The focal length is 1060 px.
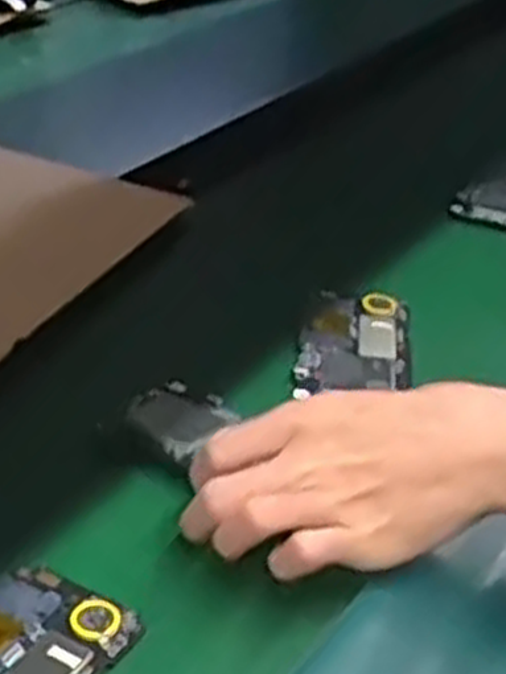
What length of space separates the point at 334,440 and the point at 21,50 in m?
0.736

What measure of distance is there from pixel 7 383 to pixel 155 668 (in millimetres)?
215

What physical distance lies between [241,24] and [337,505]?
71.4 centimetres

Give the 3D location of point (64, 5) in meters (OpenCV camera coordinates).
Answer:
(-0.204, -0.355, 1.204)

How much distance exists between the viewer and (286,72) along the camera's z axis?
1096 mm

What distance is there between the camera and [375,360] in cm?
61.5

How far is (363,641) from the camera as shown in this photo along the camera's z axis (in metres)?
0.438

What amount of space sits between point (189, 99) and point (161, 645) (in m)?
0.765

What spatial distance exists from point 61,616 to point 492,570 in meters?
0.209

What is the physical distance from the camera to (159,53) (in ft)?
3.537

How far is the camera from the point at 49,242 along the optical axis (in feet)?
2.363

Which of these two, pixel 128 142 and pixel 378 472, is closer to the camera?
pixel 378 472

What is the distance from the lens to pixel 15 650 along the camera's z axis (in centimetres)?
42.1

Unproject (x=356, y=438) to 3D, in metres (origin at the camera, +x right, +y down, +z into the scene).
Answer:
(0.044, 0.043, 0.452)

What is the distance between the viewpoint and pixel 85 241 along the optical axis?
2.360ft

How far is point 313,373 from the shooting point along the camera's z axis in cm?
60.3

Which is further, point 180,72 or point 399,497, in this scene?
point 180,72

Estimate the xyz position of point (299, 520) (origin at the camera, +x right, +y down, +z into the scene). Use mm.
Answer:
(19, 76, 434)

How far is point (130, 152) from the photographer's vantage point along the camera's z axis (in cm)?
114.6

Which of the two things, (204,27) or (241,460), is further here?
(204,27)

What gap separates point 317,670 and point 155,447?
153mm
